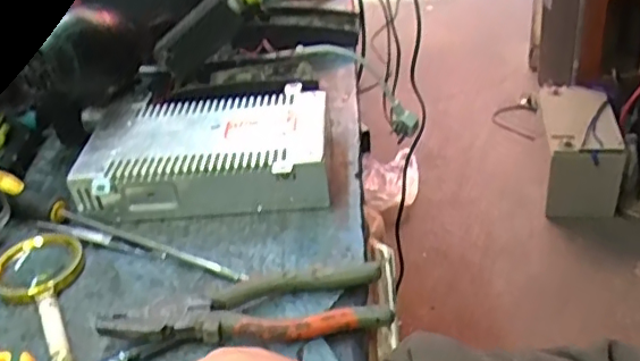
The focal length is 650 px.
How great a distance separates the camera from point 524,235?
1.664m

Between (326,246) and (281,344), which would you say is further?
(326,246)

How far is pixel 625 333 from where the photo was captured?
1.492 meters

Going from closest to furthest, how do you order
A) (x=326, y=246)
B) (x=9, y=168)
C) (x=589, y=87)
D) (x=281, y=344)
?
(x=281, y=344)
(x=326, y=246)
(x=9, y=168)
(x=589, y=87)

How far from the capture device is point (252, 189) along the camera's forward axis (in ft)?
1.764

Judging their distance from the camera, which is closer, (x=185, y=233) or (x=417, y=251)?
(x=185, y=233)

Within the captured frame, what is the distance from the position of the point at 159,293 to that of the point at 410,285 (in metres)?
1.072

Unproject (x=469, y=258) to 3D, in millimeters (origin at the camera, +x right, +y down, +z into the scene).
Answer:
(363, 189, 1573)

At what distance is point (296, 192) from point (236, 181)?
0.166 feet

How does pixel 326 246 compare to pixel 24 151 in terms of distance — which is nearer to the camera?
pixel 326 246

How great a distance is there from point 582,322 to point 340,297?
3.715 feet

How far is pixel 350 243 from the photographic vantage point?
505mm

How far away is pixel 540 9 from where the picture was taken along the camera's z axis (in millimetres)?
2104

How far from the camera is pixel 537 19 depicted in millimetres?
2125

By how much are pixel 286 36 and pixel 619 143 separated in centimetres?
113.5

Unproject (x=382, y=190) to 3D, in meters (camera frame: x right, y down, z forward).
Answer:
(0.177, 0.027, 1.813)

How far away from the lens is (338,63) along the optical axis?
0.767m

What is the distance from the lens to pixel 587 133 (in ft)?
5.265

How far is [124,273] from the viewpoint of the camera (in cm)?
50.8

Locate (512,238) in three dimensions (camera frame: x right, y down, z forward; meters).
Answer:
(0.490, 0.149, 1.646)

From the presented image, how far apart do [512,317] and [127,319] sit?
117.6cm

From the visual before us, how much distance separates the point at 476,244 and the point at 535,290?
18.4 cm

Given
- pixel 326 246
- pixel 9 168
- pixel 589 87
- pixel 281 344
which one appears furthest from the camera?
pixel 589 87
